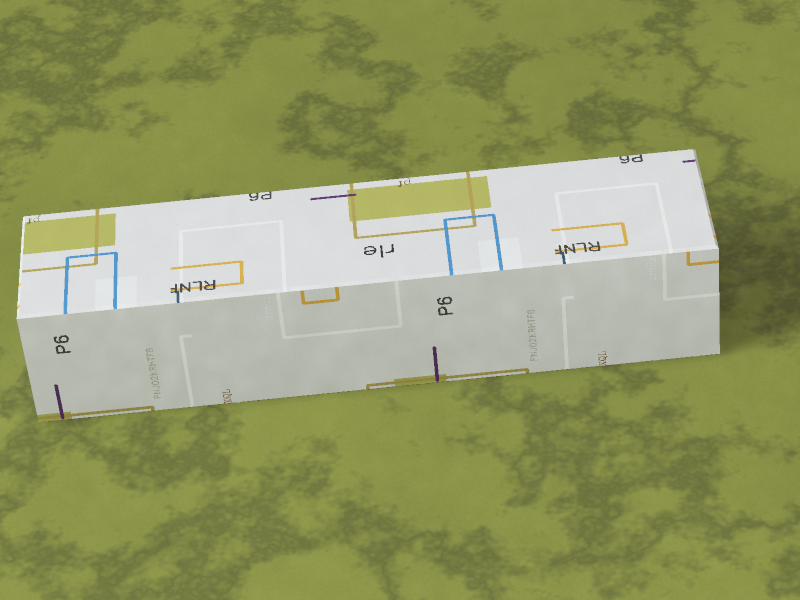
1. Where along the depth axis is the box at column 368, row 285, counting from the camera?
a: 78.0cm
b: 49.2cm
a: 78.0cm
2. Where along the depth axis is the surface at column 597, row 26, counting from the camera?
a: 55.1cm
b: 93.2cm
b: 93.2cm
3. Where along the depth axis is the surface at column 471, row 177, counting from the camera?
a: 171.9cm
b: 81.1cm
b: 81.1cm
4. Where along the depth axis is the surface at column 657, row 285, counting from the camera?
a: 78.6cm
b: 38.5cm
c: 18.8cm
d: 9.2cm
a: 78.6cm
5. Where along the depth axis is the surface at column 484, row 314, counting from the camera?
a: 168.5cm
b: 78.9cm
b: 78.9cm
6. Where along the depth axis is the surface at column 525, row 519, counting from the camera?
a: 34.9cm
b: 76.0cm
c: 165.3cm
b: 76.0cm
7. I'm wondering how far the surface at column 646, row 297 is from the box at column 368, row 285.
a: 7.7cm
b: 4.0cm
a: 7.7cm
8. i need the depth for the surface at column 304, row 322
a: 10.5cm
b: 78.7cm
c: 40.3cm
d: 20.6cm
b: 78.7cm
